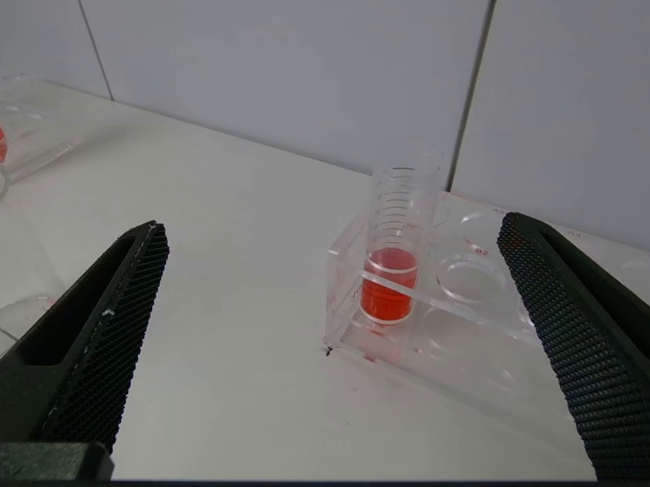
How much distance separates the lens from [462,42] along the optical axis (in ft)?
0.969

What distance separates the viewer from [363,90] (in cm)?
35.0

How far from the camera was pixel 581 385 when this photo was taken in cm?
9.0

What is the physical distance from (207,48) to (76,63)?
0.213 m

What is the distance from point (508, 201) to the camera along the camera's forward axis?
1.140ft

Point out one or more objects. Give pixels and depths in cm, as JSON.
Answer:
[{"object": "red-filled tube", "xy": [393, 271], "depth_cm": 21.9}]

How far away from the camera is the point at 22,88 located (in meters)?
0.538

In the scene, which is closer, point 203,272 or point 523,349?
point 523,349

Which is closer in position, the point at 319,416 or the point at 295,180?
the point at 319,416

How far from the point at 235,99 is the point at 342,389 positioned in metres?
0.298

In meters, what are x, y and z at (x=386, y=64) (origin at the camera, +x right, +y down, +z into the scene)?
(0.045, -0.132, 0.328)

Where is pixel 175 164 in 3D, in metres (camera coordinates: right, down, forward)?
(-0.141, -0.074, 0.406)

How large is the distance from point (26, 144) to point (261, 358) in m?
0.321

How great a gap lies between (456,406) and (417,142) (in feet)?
0.677

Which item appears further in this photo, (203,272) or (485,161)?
(485,161)

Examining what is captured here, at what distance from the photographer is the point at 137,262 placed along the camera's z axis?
103 mm

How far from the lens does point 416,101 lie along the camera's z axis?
0.335 m

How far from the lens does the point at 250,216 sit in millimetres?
347
